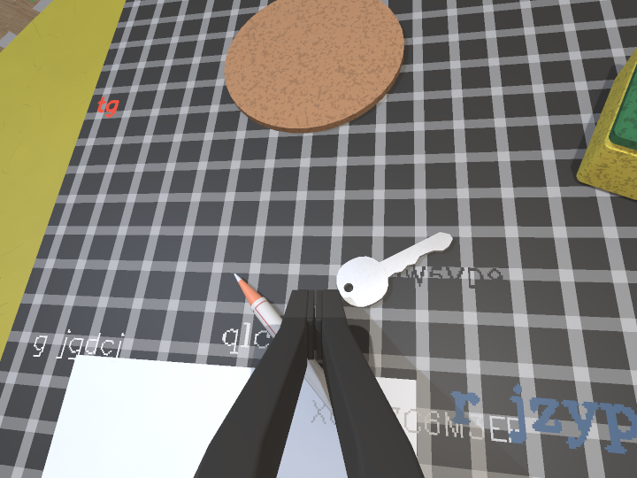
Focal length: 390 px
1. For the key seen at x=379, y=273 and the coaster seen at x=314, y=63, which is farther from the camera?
the coaster
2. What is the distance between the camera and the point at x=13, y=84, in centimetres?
around 26.0 cm
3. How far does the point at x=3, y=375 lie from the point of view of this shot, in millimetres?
around 183 mm
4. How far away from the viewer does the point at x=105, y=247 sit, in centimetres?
around 19.9 cm
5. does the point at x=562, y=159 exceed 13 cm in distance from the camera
yes
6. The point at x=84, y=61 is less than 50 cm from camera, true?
yes
